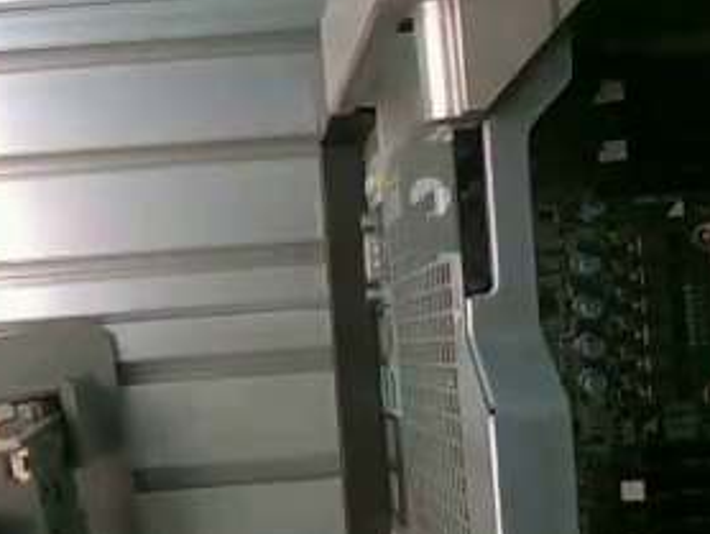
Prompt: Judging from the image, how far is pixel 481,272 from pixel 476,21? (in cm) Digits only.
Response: 5

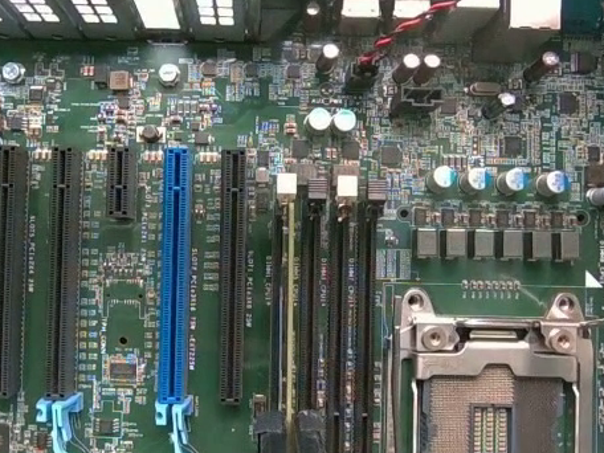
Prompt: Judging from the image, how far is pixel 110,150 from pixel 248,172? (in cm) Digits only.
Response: 5

